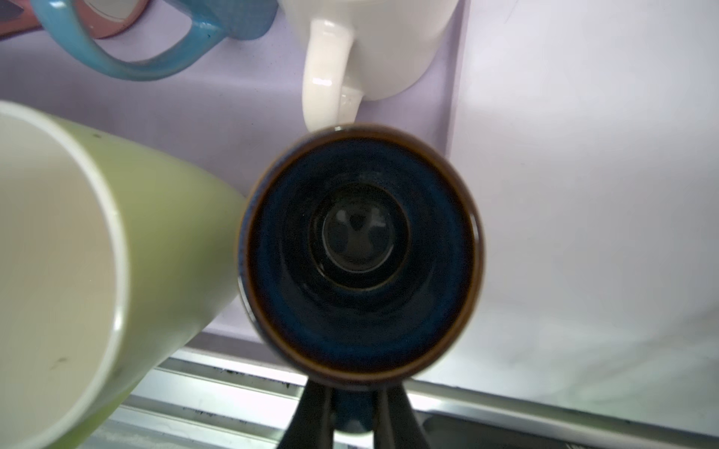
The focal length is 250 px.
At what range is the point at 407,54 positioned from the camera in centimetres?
11.0

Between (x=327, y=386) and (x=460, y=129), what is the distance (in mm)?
141

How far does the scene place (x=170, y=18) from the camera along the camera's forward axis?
0.164 m

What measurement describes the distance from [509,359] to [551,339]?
0.085 ft

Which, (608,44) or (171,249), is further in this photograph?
(608,44)

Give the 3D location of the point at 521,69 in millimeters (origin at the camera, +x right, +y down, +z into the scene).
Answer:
(100, -78, 146)

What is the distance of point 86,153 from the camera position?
0.061 meters

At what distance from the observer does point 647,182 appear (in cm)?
14.0

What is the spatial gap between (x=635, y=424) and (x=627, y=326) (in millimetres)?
54

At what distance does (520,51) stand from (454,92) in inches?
1.76

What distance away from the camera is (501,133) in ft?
0.483

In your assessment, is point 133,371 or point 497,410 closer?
point 133,371

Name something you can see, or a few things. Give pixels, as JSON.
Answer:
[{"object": "small dark navy mug", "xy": [360, 249]}]

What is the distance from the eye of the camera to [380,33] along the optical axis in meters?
0.090

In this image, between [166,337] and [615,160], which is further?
[615,160]

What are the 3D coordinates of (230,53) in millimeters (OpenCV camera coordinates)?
(-76, -95, 160)

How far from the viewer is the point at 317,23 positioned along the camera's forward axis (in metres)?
0.086

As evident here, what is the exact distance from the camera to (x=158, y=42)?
0.165 metres
